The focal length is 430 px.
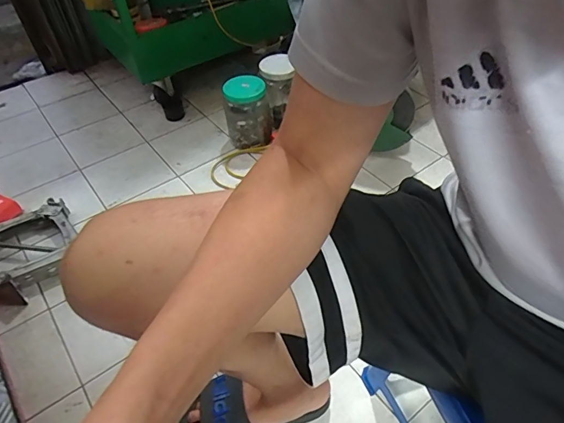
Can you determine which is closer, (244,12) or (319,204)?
(319,204)

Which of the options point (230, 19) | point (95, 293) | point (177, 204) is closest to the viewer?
point (95, 293)

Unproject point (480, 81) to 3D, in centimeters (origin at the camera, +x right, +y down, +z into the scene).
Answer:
(11.0, -7.2, 23.1)

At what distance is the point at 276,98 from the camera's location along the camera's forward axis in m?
1.214

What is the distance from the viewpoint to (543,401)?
0.340m

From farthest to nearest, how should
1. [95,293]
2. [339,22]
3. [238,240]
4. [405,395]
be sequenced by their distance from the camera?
[405,395], [95,293], [238,240], [339,22]

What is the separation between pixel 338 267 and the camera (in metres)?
0.392

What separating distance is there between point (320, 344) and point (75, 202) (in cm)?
90.0

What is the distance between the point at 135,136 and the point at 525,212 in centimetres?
118.5

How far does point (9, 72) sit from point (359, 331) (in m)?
1.653

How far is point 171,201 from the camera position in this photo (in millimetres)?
389

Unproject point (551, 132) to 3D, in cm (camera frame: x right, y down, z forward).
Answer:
(12.3, -3.6, 19.1)

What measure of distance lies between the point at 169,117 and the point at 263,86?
1.191 feet

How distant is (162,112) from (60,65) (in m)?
0.694

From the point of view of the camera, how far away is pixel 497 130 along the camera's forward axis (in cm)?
23.9

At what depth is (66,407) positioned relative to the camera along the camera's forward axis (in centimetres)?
73.5

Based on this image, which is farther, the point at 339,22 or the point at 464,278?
the point at 464,278

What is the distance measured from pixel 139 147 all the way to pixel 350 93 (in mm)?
1056

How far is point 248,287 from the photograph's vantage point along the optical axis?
29.8 centimetres

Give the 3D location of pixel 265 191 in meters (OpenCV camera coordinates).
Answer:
(-0.012, -0.016, 0.328)

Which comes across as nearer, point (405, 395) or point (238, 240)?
point (238, 240)

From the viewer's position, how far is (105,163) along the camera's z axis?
46.90 inches

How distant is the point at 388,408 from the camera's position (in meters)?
0.709
